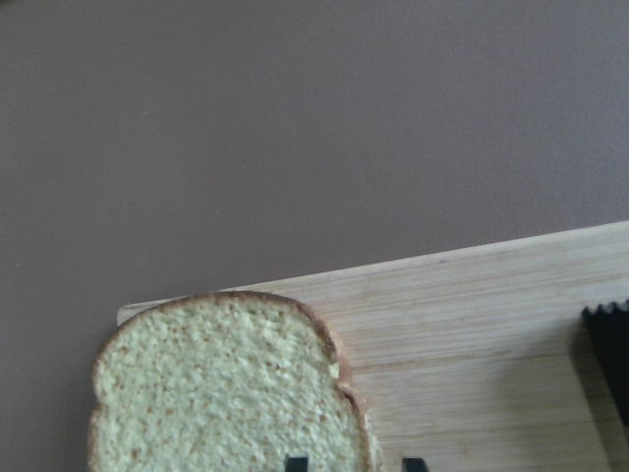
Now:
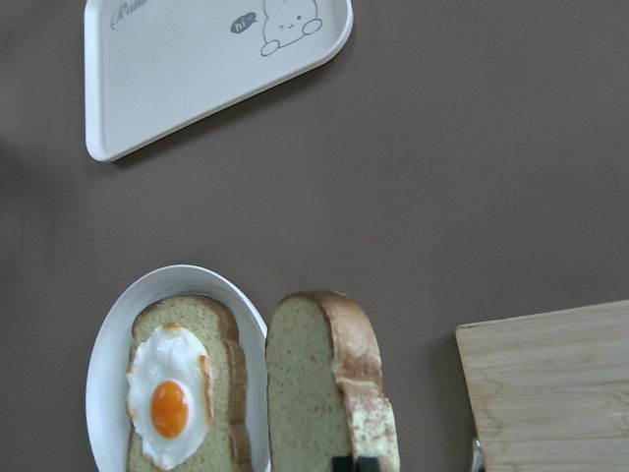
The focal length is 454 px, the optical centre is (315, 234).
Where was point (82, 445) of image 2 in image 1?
out of view
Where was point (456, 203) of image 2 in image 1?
[154, 151]
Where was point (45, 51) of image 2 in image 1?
out of view
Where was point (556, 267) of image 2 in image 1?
[248, 233]
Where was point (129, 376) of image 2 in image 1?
out of view
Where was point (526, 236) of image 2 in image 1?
[222, 194]
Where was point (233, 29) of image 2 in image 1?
out of view
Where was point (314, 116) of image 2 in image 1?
[12, 34]
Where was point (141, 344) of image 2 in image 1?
out of view
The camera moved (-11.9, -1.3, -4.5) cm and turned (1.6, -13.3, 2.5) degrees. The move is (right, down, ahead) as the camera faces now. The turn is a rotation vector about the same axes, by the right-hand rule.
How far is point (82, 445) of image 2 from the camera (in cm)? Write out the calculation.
Match in image 1: out of view, so can't triangulate
Depth ≈ 42.7 cm
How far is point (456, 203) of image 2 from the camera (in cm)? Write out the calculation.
Match in image 1: (154, 151)
Lens distortion: small
Corrected for the turn = (154, 151) rotated by (-1.6, 13.3, -2.5) degrees = (263, 173)
Parallax in x = 263 - 456 = -193 px
Pixels from centre = 263 - 315 = -52 px
Depth = (focal length * move right - pixels from centre * move ahead) / parallax = (454 * (-11.9) - (-52) * (-4.5)) / (-193) = (-5402.6 - 234) / (-193) = -5636.6 / (-193) = 29.2 cm
